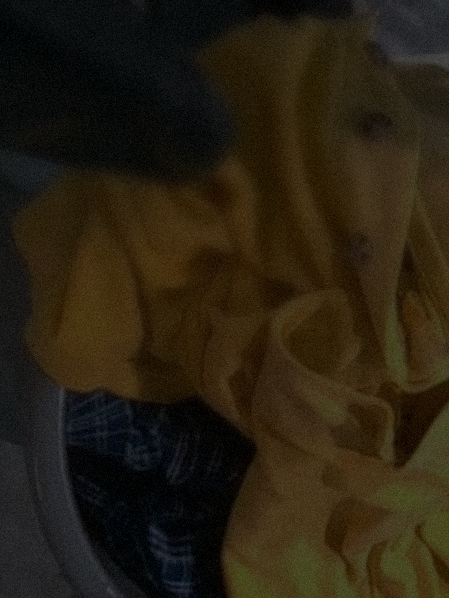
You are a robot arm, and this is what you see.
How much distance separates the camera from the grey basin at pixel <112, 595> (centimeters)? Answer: 35.0 cm
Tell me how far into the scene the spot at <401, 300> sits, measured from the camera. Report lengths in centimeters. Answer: 28.9 cm
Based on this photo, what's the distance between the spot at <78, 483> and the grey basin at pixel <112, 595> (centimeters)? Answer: 5.8 cm
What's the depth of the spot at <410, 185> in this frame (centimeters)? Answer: 28.7 cm
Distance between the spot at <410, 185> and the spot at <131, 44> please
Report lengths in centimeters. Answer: 23.0 cm
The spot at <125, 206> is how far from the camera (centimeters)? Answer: 27.6 cm
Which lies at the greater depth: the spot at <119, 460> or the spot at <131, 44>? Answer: the spot at <119, 460>
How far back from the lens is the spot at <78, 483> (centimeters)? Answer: 35.4 cm
